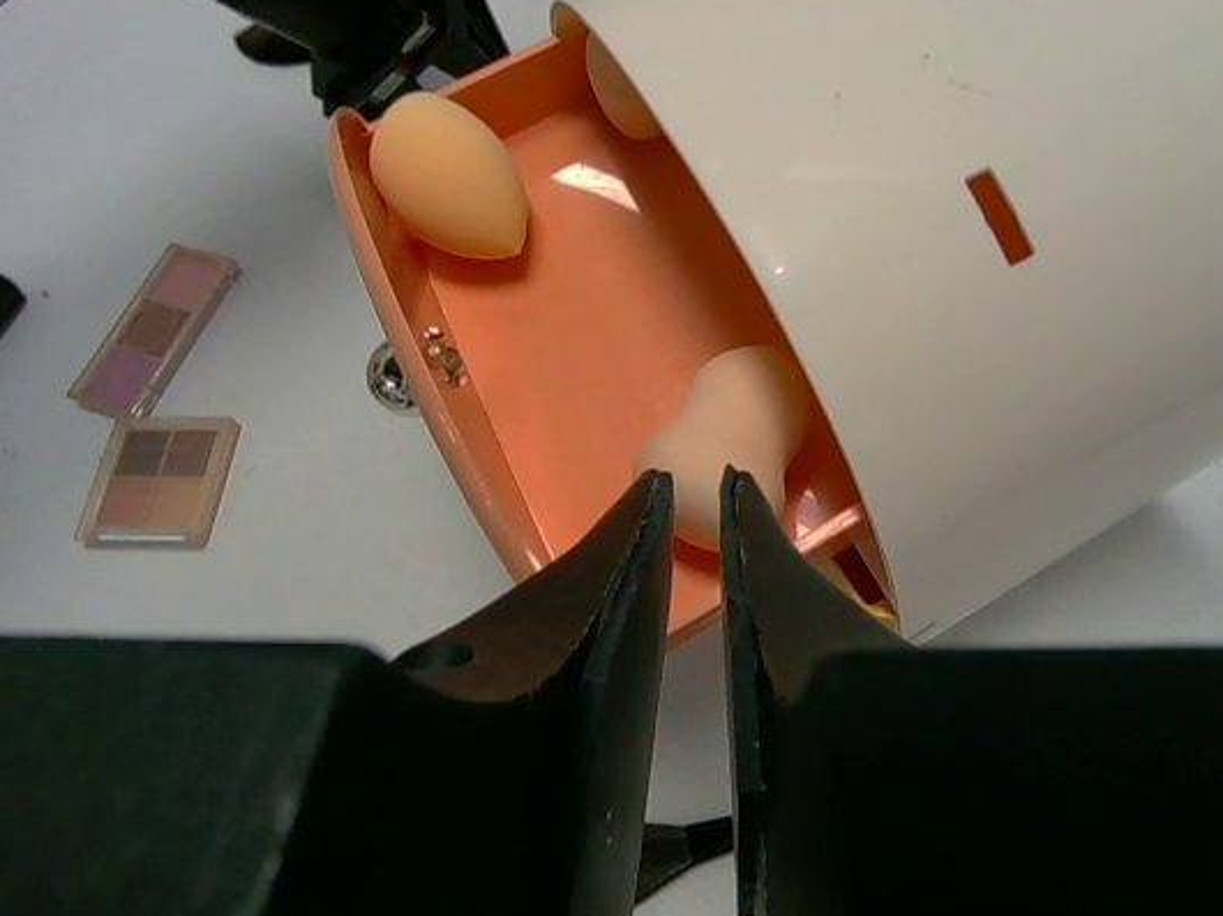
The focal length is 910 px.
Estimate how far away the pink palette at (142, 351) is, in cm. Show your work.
Actual size ≈ 10.7 cm
Opposite edges: (103, 411), (209, 252)
Apparent size = √((209 − 103)² + (411 − 252)²) = 191 px
Distance = focal length × actual size / apparent size = 910 × 10.7 / 191 = 51.0 cm
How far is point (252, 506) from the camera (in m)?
0.460
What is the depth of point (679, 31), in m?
0.223
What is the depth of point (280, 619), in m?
0.433
